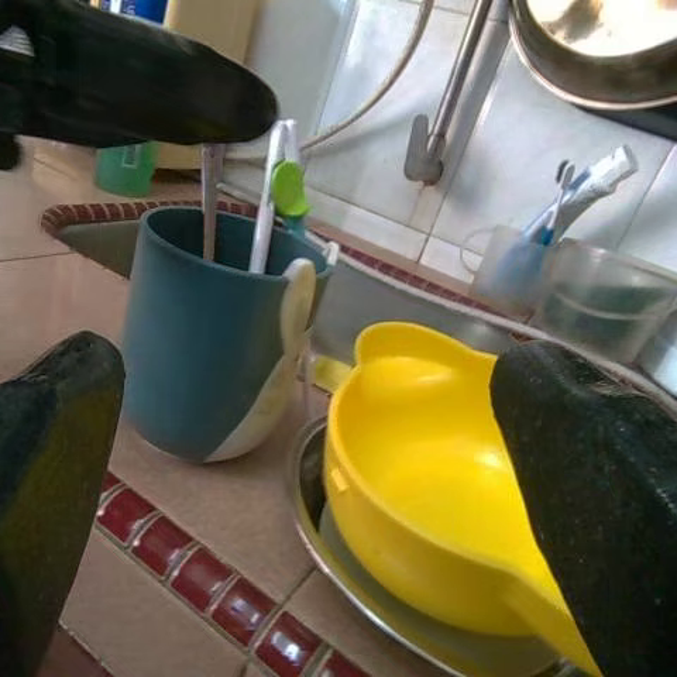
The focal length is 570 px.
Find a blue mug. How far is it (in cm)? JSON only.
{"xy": [216, 332], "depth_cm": 20.7}
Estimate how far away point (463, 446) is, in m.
0.24
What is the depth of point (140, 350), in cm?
22.9
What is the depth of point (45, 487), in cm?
6.4
